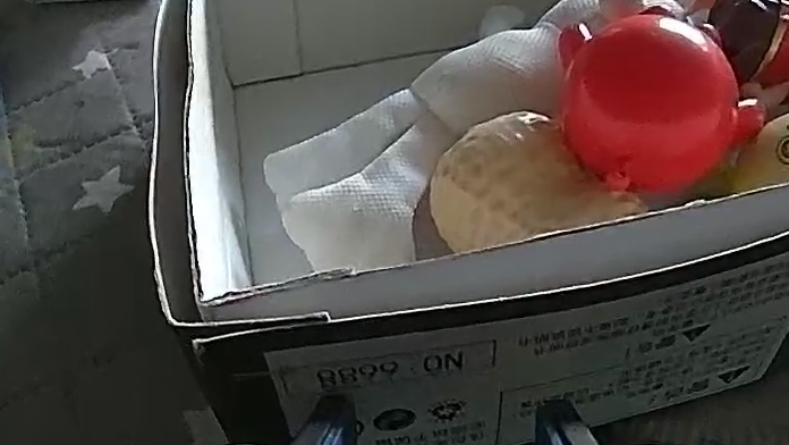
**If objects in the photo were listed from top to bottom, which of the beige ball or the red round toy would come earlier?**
the red round toy

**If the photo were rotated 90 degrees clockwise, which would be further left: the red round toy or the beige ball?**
the beige ball

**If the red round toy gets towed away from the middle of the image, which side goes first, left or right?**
right

